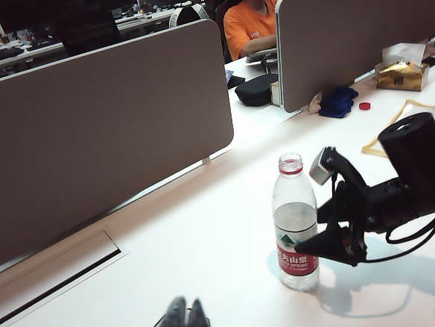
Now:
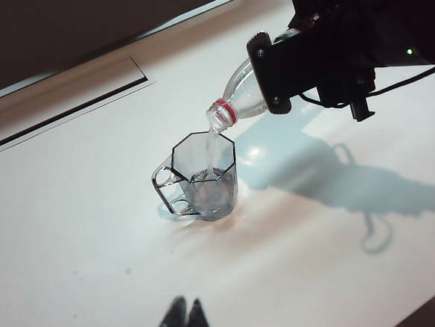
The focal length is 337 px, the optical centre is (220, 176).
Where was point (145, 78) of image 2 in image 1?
[118, 250]
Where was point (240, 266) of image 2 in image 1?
out of view
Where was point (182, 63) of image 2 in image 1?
[154, 230]
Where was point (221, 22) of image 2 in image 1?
[188, 187]
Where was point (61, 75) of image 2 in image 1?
[36, 257]
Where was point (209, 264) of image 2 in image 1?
out of view
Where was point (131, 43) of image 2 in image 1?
[106, 217]
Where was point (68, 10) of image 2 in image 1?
[46, 198]
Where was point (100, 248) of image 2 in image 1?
out of view
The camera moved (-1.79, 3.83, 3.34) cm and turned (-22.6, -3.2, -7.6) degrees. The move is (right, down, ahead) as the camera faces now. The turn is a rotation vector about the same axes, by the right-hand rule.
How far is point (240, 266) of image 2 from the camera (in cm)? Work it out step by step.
Same point in image 1: out of view, so can't triangulate
Depth by eye ≈ 42.4 cm
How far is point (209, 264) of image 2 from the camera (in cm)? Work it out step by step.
Same point in image 1: out of view, so can't triangulate
Depth by eye ≈ 43.0 cm
